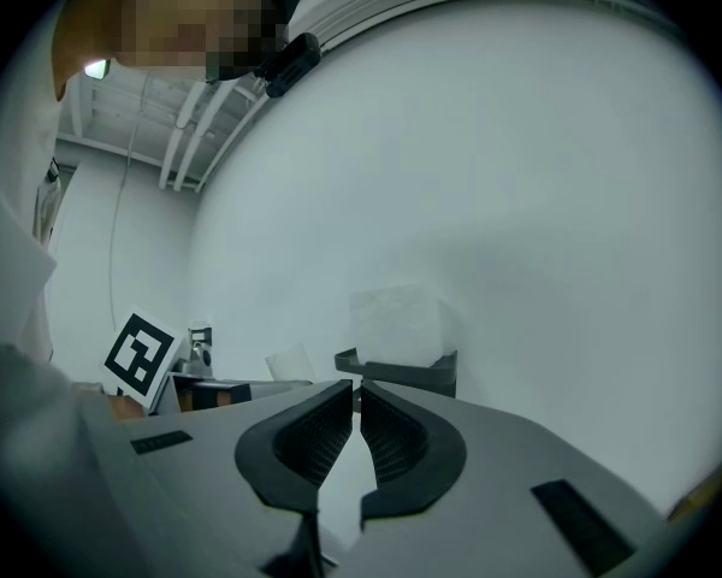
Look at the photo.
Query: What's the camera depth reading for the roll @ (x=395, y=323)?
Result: Depth: 8.4 inches.
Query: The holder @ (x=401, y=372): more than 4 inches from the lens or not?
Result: Yes
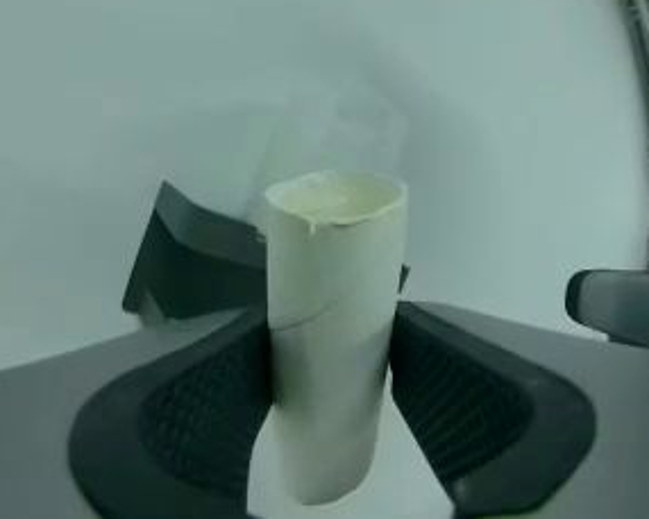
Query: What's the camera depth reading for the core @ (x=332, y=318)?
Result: Depth: 3.3 inches.
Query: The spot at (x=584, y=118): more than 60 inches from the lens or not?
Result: No
